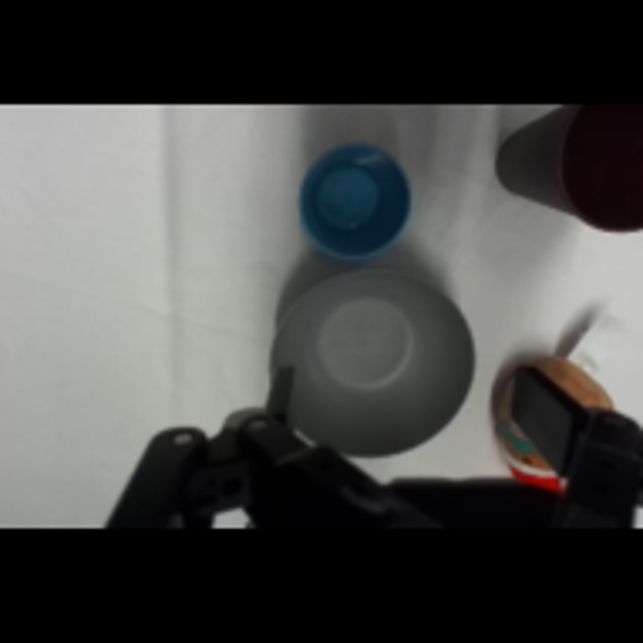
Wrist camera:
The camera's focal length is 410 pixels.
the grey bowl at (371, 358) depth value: 407 mm.
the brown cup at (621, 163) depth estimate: 287 mm.
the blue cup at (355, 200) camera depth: 363 mm.
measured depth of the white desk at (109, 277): 393 mm.
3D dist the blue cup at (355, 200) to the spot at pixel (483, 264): 136 mm.
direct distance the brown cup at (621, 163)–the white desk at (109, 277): 437 mm.
